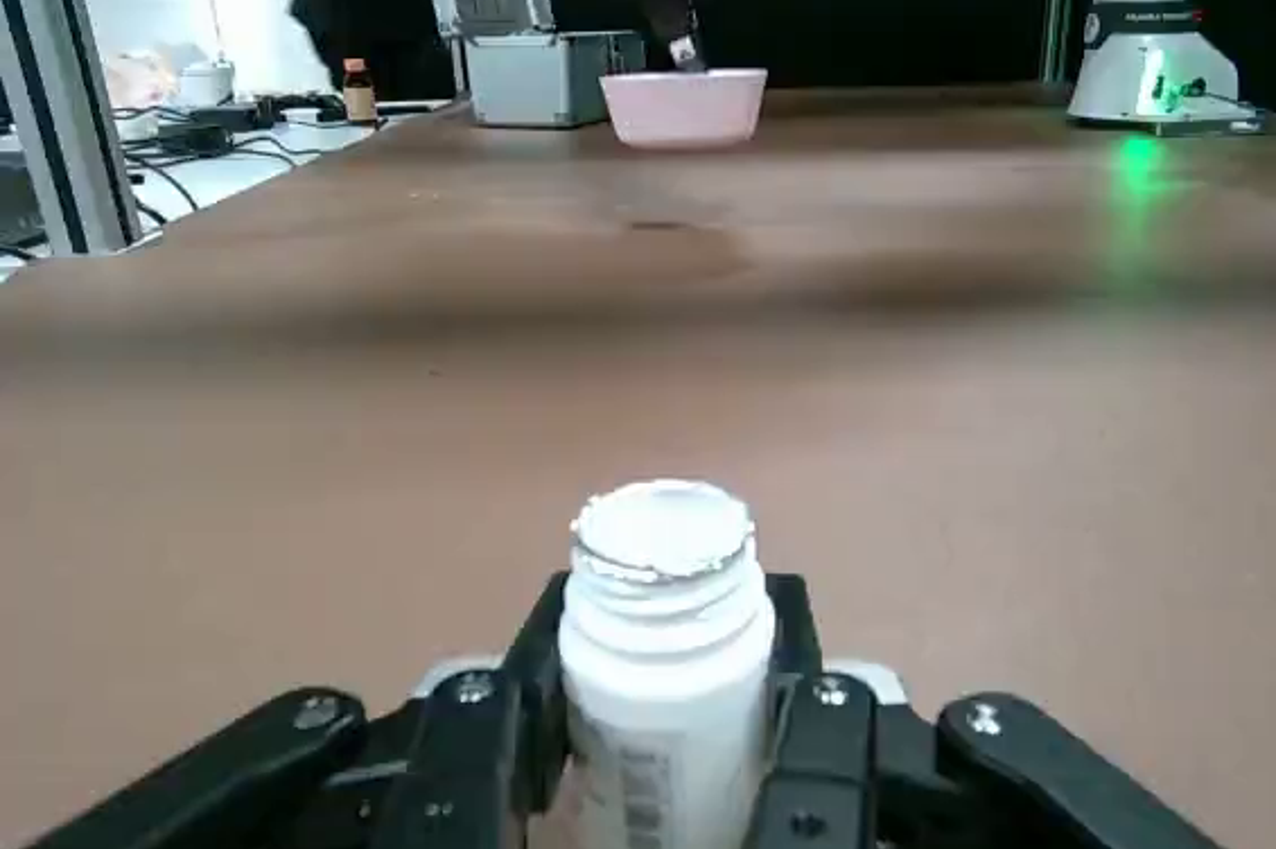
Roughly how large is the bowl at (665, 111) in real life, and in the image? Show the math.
Physical span: about 9.3 cm
Opposite edges: (609, 113), (758, 106)
Span in pixels = sqrt((758 - 609)^2 + (113 - 106)^2) = 149 px
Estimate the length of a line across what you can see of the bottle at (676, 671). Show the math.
Physical span: about 2.9 cm
Opposite edges: (563, 671), (766, 671)
Span in pixels = 766 - 563 = 203 px
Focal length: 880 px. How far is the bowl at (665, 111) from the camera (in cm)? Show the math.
Depth = focal length * physical span / span in pixels = 880 * 9.3 / 149 = 54.9 cm
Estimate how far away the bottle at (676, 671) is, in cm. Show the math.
Depth = focal length * physical span / span in pixels = 880 * 2.9 / 203 = 12.6 cm
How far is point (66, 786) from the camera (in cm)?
18.6
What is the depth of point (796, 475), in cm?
30.2
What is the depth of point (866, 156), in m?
0.918
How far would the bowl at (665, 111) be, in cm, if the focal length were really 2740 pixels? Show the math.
Depth = focal length * physical span / span in pixels = 2740 * 9.3 / 149 = 171.0 cm
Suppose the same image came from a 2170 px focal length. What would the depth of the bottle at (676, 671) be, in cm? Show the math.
Depth = focal length * physical span / span in pixels = 2170 * 2.9 / 203 = 31.0 cm
